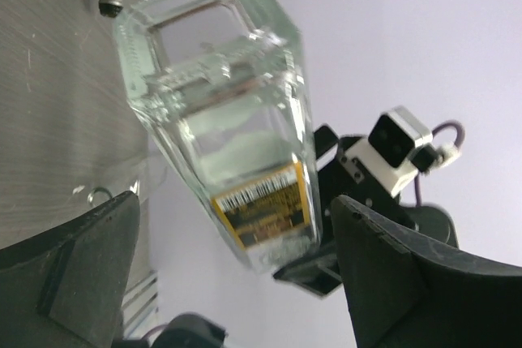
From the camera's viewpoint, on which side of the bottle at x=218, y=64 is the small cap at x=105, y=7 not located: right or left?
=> right
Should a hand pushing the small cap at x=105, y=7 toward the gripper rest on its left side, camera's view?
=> yes
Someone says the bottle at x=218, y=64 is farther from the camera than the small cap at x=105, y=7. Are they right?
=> no
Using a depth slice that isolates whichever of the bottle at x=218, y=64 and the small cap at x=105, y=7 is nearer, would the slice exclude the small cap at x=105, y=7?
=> yes
